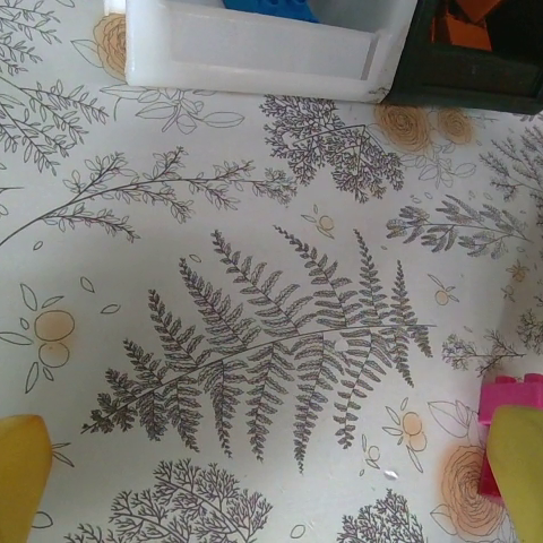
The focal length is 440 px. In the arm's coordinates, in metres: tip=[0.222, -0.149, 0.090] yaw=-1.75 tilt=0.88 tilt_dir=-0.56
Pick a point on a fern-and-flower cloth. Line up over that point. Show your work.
Fern-and-flower cloth: pixel (234, 341)
Spot straight below the gripper: (181, 432)
Gap right in the image ≈ 0.020 m
Gap up in the image ≈ 0.034 m
Image right, in the arm's axes = (cos(yaw), sin(yaw)) = (cos(-1.75), sin(-1.75)) = (-0.178, -0.984)
Image up, in the arm's axes = (-sin(yaw), cos(yaw)) = (0.984, -0.178)
Move = gap right · image right + gap up · image up = 0.020 · (-0.178, -0.984) + 0.034 · (0.984, -0.178) = (0.030, -0.026) m
Goal = tip + move = (0.222, -0.149) + (0.030, -0.026) = (0.252, -0.175) m
Distance to move = √(0.030² + (-0.026)²) = 0.040 m
Lined up to begin with (within 0.02 m)? 0.040 ≥ 0.02, so no
